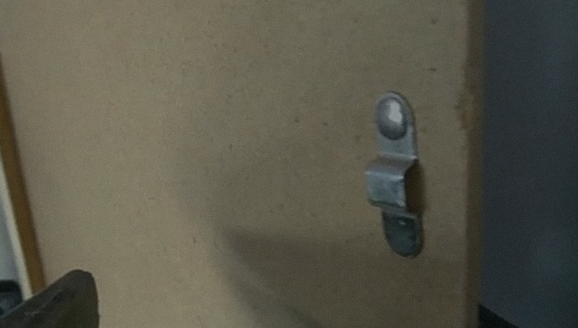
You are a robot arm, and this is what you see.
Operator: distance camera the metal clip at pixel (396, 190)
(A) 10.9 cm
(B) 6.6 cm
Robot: (A)
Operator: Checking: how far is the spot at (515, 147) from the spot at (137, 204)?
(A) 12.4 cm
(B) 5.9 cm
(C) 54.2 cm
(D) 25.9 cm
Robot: (A)
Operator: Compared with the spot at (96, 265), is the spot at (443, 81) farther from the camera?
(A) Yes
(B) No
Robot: (B)
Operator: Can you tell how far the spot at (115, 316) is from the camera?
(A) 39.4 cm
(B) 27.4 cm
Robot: (B)
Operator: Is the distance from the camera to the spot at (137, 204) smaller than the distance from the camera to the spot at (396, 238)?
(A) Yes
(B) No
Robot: (B)
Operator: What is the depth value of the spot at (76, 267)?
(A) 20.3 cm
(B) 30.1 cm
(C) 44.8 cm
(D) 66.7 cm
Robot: (B)
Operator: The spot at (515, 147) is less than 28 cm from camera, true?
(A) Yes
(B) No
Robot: (A)
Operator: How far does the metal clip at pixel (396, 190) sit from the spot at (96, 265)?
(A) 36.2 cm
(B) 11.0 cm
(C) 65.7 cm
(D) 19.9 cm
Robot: (D)
